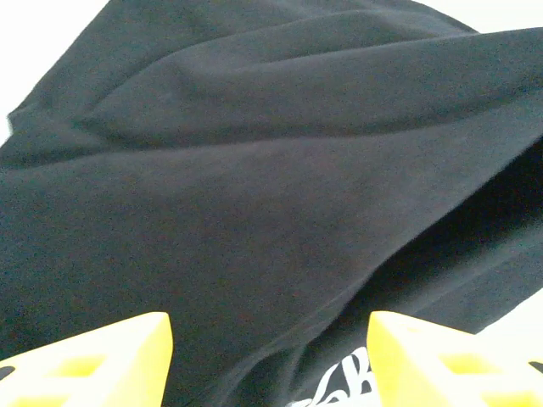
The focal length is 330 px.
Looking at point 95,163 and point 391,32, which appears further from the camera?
point 391,32

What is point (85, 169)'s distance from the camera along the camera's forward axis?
17.8 cm

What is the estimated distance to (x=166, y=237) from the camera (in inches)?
6.95

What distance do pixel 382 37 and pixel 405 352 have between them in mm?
220

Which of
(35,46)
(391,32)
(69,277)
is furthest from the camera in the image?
(391,32)

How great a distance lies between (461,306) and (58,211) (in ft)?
0.845

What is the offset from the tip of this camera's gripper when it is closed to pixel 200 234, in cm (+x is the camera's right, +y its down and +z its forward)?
(-3.6, -1.9, 8.6)

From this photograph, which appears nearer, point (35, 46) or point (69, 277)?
point (69, 277)

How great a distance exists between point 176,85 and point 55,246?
11.3 cm

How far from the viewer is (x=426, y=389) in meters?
0.063

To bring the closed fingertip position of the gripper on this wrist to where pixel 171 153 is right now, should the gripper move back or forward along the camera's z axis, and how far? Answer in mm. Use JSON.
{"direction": "forward", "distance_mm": 97}

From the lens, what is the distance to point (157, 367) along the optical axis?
0.274 ft

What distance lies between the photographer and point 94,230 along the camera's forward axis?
0.563 feet

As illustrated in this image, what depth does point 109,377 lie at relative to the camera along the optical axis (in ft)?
0.199

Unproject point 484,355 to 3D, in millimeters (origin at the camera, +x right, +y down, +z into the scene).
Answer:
(45, 31, 68)

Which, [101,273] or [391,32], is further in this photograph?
[391,32]

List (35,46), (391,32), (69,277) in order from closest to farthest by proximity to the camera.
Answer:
(69,277)
(35,46)
(391,32)

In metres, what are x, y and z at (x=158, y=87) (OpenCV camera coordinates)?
(-0.066, -0.071, 0.201)

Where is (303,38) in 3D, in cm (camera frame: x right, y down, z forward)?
(2.4, -11.0, 21.9)

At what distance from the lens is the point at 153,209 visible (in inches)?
7.04

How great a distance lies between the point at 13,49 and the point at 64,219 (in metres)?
0.104

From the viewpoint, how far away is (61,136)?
17.9cm

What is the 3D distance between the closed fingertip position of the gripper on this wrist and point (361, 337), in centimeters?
10.8

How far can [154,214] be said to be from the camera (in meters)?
0.178

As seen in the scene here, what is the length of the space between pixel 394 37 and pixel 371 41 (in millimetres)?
18

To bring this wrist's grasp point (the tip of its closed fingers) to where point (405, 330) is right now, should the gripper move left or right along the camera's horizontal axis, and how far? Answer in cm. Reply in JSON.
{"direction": "right", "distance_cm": 3.2}

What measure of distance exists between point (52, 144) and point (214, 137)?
87 millimetres
